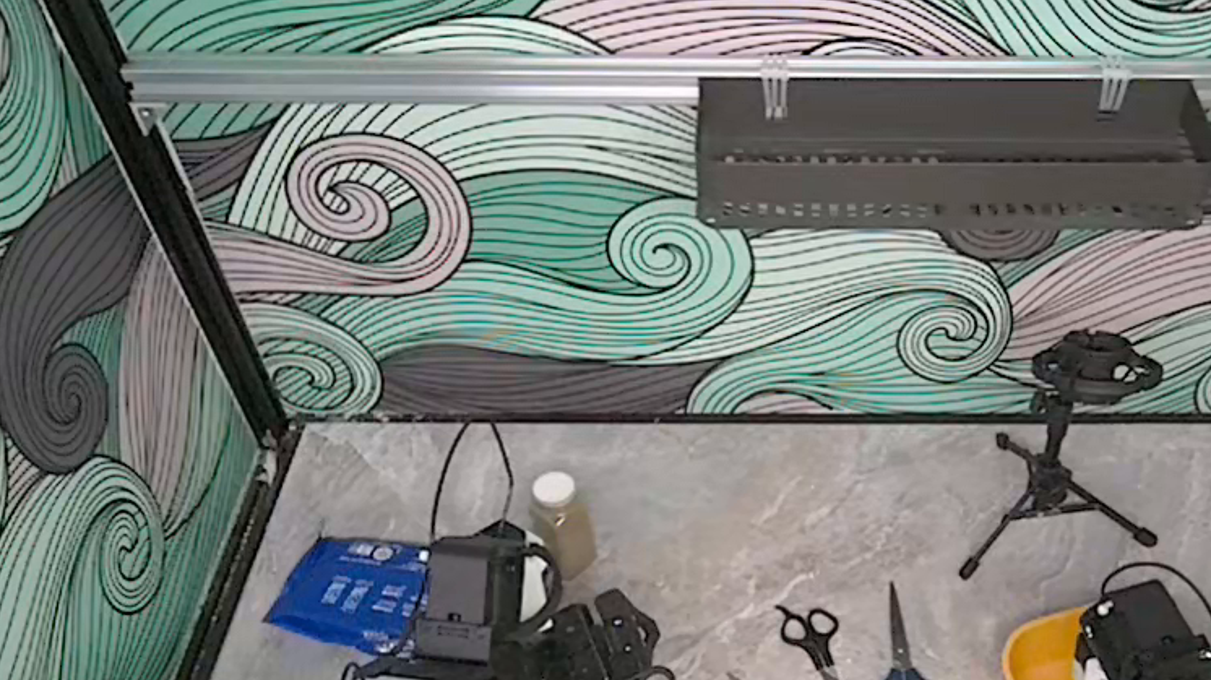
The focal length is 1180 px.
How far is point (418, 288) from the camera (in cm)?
115.1
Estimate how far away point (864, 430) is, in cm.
123.5
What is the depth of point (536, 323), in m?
1.21
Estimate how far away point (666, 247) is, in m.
1.13
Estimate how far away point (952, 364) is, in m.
1.24
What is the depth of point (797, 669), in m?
1.05
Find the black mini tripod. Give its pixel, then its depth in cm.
(1088, 367), 88.7 cm
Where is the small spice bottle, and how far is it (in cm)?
(565, 525), 104.8 cm
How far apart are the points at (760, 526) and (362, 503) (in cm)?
39.7
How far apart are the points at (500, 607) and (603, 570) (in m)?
0.34
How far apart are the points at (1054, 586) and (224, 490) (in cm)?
82.9
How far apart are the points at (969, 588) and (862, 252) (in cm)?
33.5
